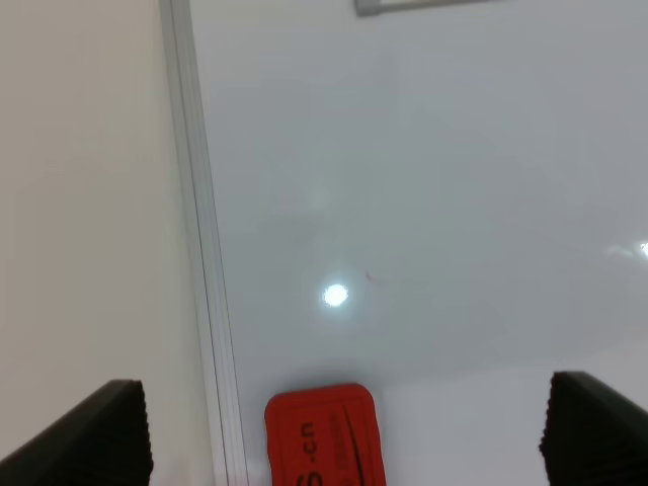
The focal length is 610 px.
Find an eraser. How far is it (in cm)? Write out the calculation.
Position in the image: (324, 438)
Edge pixels: (267, 446), (379, 432)
Span in the image = √((379 − 267)² + (446 − 432)²) = 113 px
Actual span ≈ 5.6 cm
Depth = focal length × actual span / span in the image = 610 × 5.6 / 113 = 30.2 cm
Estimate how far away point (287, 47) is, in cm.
36.6
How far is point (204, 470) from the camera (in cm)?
31.9
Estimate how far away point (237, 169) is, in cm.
35.0
